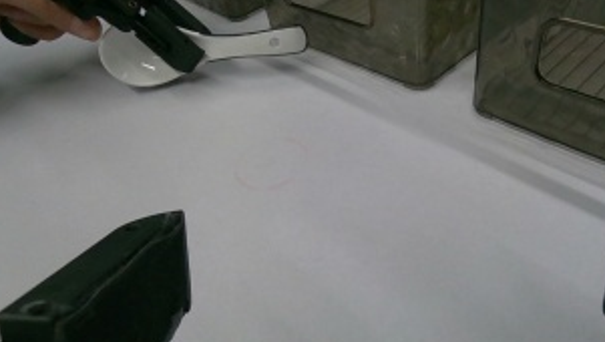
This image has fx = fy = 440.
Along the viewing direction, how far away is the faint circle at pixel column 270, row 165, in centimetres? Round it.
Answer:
24
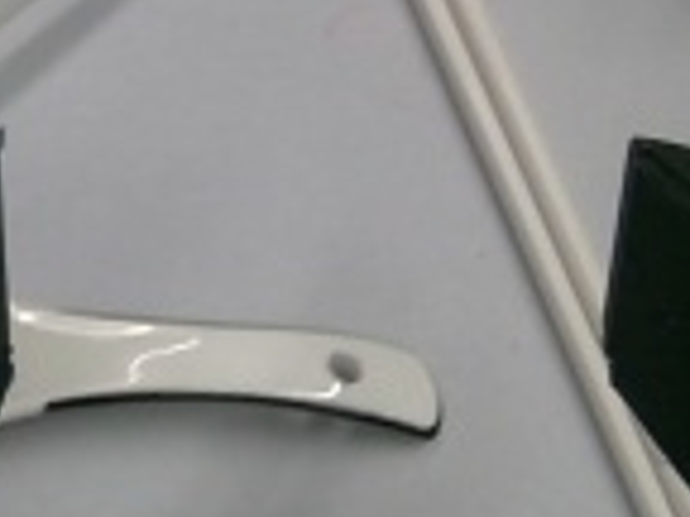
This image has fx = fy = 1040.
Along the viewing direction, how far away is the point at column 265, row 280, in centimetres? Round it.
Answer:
20
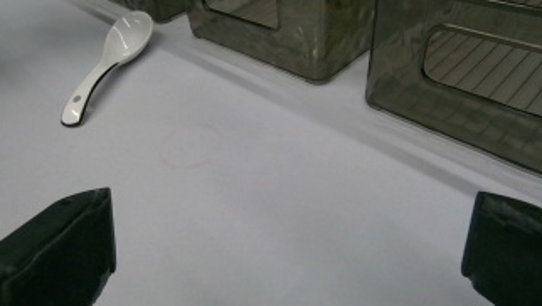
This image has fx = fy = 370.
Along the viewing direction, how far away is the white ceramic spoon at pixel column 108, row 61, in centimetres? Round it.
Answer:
30
